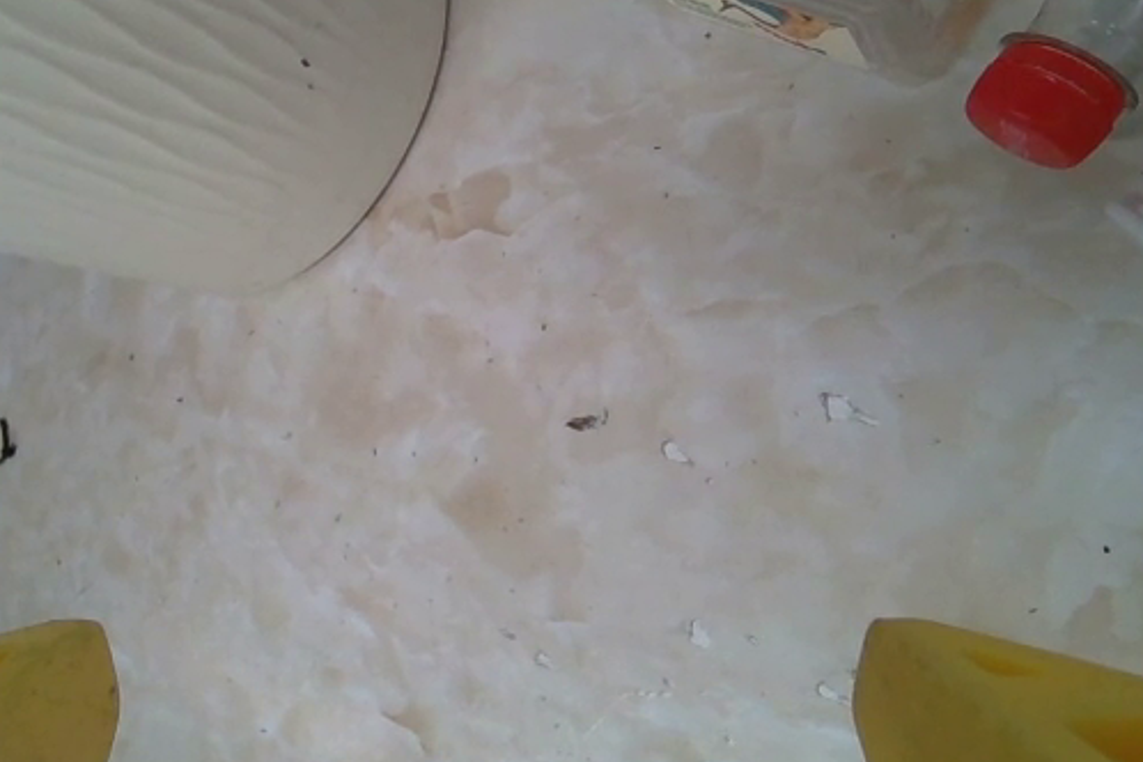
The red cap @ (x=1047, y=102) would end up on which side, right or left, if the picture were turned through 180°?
left
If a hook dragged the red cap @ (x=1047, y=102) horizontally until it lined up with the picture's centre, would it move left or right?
left
